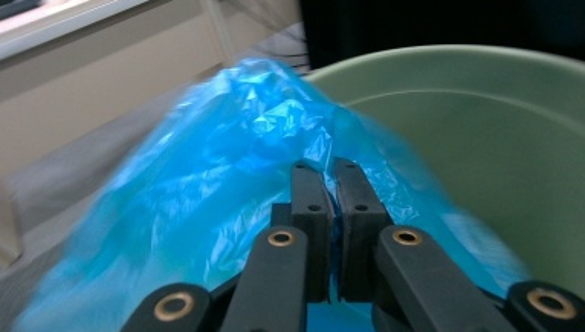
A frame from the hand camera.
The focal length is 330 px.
[request] The surface at (x=162, y=72) — depth?
[reply] 143 centimetres
[request] Need depth of the bucket located at (x=509, y=133) from the camera.
[reply] 22 centimetres
[request] Estimate depth: the surface at (x=6, y=211).
[reply] 145 centimetres
[request] i need the depth for the blue bag located at (x=226, y=170)
[reply] 15 centimetres
[request] From the camera, how far is the surface at (x=394, y=84)?
[reply] 24 centimetres
[request] camera to the surface at (x=312, y=158) distance pls
[reply] 13 centimetres
[request] Straight-line distance, the bucket located at (x=509, y=133) to the surface at (x=394, y=84)?
[reply] 8 centimetres
